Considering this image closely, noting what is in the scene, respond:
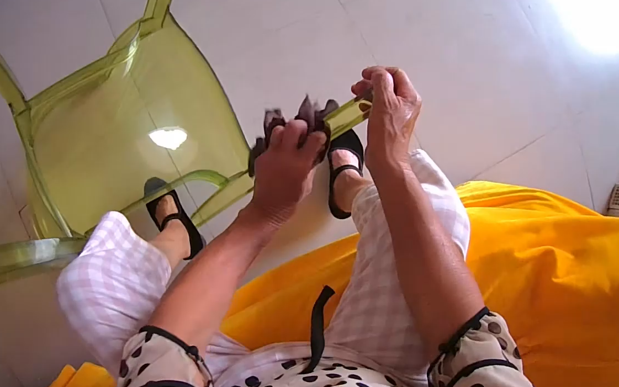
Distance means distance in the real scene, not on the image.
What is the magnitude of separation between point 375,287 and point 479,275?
150 mm

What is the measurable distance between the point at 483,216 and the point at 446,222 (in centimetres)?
15.1

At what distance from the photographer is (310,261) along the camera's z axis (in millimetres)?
699

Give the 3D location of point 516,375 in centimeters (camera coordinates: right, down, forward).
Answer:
(18.6, 15.8, 22.8)

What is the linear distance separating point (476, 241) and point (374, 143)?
22.5 cm

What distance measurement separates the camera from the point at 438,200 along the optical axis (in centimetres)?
38.3

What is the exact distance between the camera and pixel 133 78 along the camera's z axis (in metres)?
0.811

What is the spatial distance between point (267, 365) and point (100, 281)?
238 mm

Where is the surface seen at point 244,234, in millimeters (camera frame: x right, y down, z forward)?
(-81, 50, 412)

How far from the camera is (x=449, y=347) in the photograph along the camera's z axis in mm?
301

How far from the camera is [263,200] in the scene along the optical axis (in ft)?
1.436

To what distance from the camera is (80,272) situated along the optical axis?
357 millimetres

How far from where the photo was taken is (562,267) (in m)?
0.372

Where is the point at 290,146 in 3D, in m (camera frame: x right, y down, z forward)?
(-0.024, -0.060, 0.427)

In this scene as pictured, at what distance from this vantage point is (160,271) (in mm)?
517

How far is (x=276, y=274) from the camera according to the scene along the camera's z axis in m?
0.697
